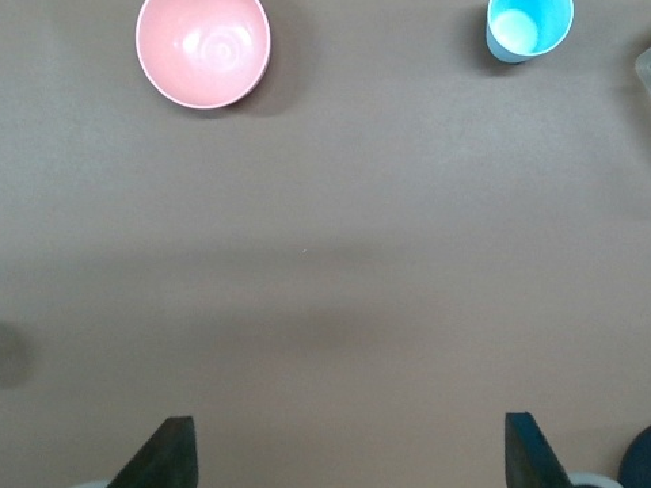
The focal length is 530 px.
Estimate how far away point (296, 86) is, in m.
0.570
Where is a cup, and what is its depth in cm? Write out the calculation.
Pixel: (529, 11)
Edges: (487, 16), (573, 16)
Size in the image = 573 - 487 = 86 px
Actual size: about 8.3 cm
Depth = focal length * actual size / size in the image = 530 * 8.3 / 86 = 51.2 cm
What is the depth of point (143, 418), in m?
0.619
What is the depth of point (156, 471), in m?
0.124
